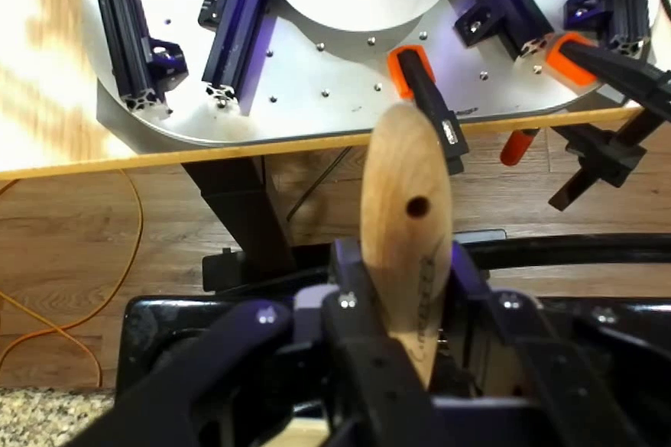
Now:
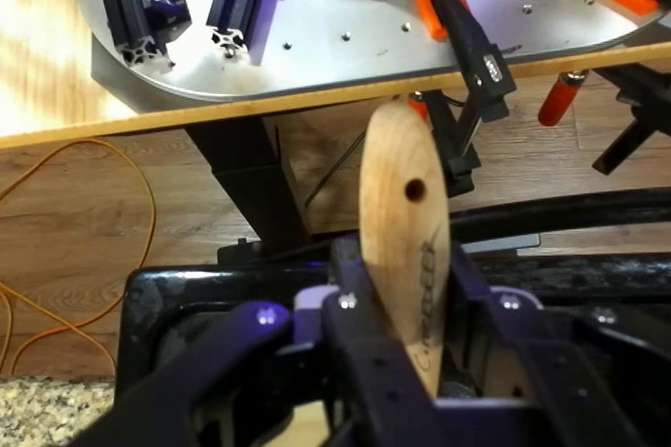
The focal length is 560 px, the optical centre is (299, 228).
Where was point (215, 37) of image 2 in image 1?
[209, 90]
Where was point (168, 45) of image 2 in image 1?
[167, 94]
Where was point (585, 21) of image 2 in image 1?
[533, 88]
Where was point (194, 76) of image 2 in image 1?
[189, 123]
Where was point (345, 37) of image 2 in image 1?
[325, 94]
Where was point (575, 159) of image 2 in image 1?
[546, 181]
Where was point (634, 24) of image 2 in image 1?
[575, 93]
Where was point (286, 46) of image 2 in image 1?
[272, 100]
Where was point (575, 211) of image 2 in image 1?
[522, 251]
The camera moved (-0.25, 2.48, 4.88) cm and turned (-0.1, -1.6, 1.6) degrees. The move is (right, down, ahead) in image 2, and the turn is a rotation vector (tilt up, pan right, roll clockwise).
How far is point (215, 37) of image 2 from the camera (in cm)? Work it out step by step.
Same point in image 1: (209, 90)
Lens distortion: small
Corrected for the turn = (209, 90) rotated by (0.1, 1.6, -1.6) degrees = (221, 92)
Parallax in y = 92 - 37 = 55 px
Pixels from centre = 92 - 228 = -136 px
Depth = (focal length * move down - pixels from centre * move ahead) / parallax = (560 * 2.48 - (-136) * 4.88) / 55 = (1388.8 - (-663.68)) / 55 = 2052.48 / 55 = 37.3 cm
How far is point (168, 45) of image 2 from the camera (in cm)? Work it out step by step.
Same point in image 1: (167, 94)
Lens distortion: small
Corrected for the turn = (167, 94) rotated by (0.1, 1.6, -1.6) degrees = (180, 97)
Parallax in y = 97 - 45 = 52 px
Pixels from centre = 97 - 228 = -131 px
Depth = (focal length * move down - pixels from centre * move ahead) / parallax = (560 * 2.48 - (-131) * 4.88) / 52 = (1388.8 - (-639.28)) / 52 = 2028.08 / 52 = 39.0 cm
